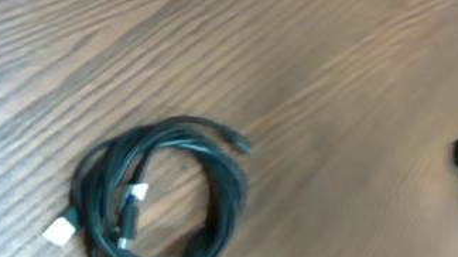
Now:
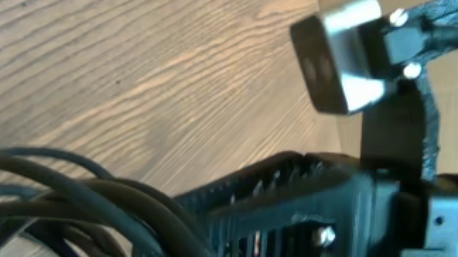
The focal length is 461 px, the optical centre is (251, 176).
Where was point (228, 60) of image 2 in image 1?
[382, 55]
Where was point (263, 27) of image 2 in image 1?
[416, 16]
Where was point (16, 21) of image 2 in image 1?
[190, 48]
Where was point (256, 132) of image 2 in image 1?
[421, 125]
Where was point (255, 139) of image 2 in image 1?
[420, 132]
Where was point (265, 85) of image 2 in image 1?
[424, 76]
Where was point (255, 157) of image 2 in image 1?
[422, 152]
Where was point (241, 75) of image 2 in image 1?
[397, 69]
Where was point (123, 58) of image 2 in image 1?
[283, 67]
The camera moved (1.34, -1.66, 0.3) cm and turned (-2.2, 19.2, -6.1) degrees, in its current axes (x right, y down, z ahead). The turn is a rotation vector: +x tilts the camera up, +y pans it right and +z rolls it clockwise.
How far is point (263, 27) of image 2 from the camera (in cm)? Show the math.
In image 1: (416, 16)
Lens distortion: small
With the camera's turn undone = (416, 16) rotated by (2.2, -19.2, 6.1) degrees = (272, 16)
Shift in y = 16 - 27 = -11 px
Pixels from centre = 16 - 176 = -160 px
Depth = (focal length × move down - pixels from centre × move ahead) / shift = (461 × (-1.66) - (-160) × 0.3) / (-11) = (-765.26 - (-48)) / (-11) = -717.26 / (-11) = 65.2 cm
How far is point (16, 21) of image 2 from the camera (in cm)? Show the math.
In image 1: (190, 48)
Lens distortion: small
With the camera's turn undone = (190, 48) rotated by (2.2, -19.2, 6.1) degrees = (35, -1)
Shift in y = -1 - 21 = -22 px
Pixels from centre = -1 - 176 = -177 px
Depth = (focal length × move down - pixels from centre × move ahead) / shift = (461 × (-1.66) - (-177) × 0.3) / (-22) = (-765.26 - (-53.1)) / (-22) = -712.16 / (-22) = 32.4 cm
